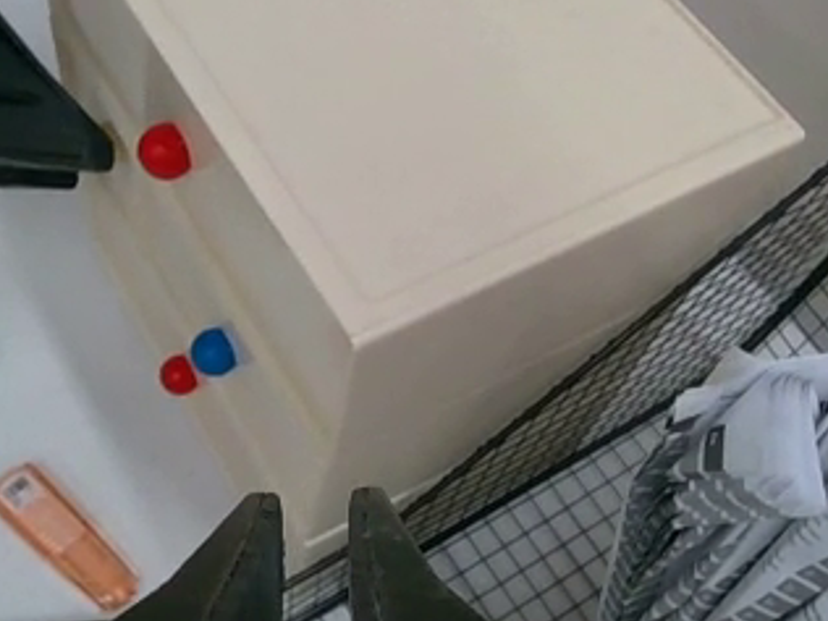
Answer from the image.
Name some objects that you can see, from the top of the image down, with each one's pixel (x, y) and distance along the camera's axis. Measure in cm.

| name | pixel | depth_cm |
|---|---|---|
| red ball | [163, 150] | 34.0 |
| blue ball | [213, 355] | 39.9 |
| red ball | [176, 376] | 48.0 |

